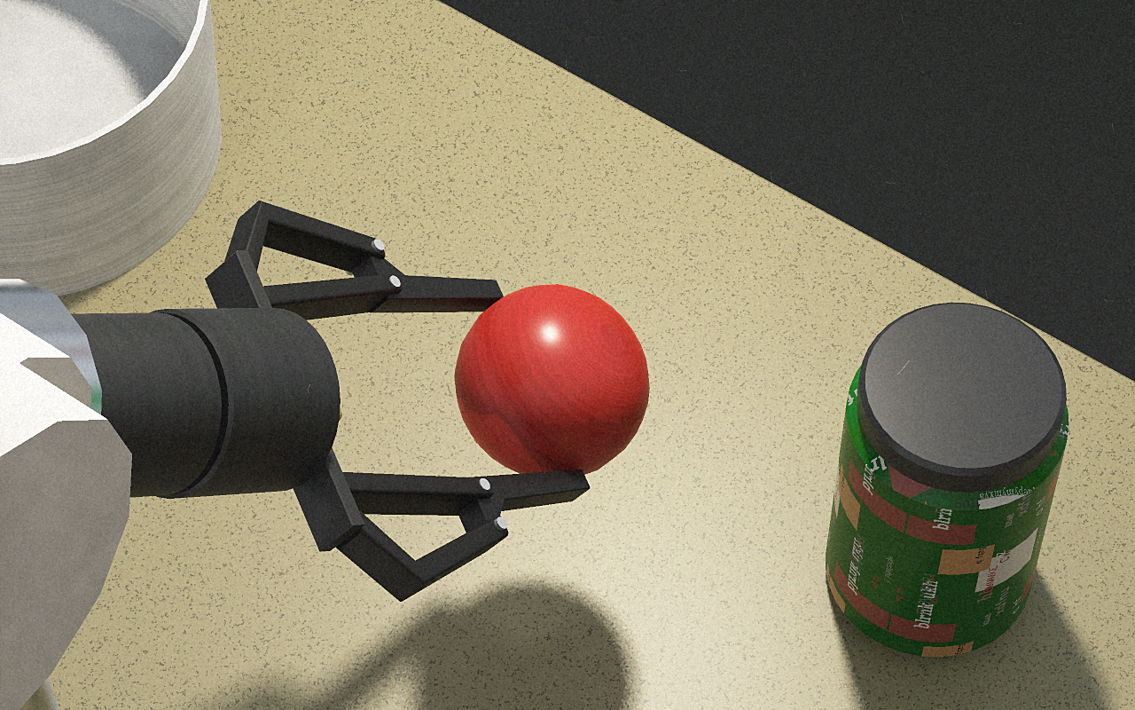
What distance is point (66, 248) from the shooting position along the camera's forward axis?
1.328 metres

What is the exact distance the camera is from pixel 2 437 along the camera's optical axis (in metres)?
0.742

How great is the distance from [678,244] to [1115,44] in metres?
1.096

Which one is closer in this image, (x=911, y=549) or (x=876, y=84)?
(x=911, y=549)

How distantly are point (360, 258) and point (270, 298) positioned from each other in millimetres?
63

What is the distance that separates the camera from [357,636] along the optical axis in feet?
4.157

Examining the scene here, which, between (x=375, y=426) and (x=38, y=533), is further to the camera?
(x=375, y=426)

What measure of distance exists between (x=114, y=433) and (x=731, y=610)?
528 mm

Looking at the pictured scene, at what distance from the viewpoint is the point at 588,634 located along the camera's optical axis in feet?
4.161

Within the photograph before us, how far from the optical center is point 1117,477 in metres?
1.309

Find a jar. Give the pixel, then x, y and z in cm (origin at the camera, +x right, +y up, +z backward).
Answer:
(945, 478), at (13.2, -4.3, -115.7)

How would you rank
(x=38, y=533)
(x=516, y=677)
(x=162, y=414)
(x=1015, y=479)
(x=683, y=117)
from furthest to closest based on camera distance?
1. (x=683, y=117)
2. (x=516, y=677)
3. (x=1015, y=479)
4. (x=162, y=414)
5. (x=38, y=533)

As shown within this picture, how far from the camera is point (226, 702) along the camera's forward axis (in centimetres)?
125.1

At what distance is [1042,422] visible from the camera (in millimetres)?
1164

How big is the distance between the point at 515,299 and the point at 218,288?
0.395ft

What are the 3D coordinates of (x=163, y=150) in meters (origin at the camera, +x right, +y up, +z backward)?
(-0.161, 0.082, -1.321)

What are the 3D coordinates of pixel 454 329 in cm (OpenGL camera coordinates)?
(-4.6, 1.0, -134.6)

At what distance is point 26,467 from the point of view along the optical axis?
0.750m
